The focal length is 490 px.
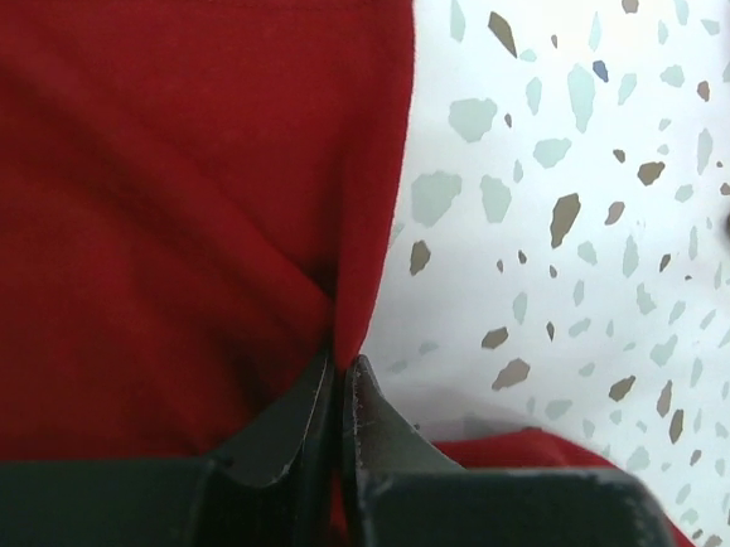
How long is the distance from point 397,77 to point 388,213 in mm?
44

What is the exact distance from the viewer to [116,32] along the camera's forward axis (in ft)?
0.42

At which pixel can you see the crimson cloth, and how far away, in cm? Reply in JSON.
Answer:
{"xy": [349, 293], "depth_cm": 15.8}

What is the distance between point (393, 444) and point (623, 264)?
0.20 m

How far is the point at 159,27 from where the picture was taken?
13.1 cm

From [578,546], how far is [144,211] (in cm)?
13.3

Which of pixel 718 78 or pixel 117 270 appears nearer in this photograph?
pixel 117 270

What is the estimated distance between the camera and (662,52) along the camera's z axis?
222 mm

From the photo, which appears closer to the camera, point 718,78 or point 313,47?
point 313,47

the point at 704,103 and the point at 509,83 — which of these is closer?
the point at 509,83

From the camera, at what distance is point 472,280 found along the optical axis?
19.4 cm

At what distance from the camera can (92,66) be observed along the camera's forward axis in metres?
0.13

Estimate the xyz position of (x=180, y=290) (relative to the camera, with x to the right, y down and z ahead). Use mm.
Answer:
(-53, 5, 142)

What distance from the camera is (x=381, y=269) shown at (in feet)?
0.54

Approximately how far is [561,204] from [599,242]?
0.102 ft

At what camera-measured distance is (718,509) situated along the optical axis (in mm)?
309

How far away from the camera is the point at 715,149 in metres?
0.25

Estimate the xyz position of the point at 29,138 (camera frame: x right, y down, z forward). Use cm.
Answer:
(-8.3, -3.4, 12.2)
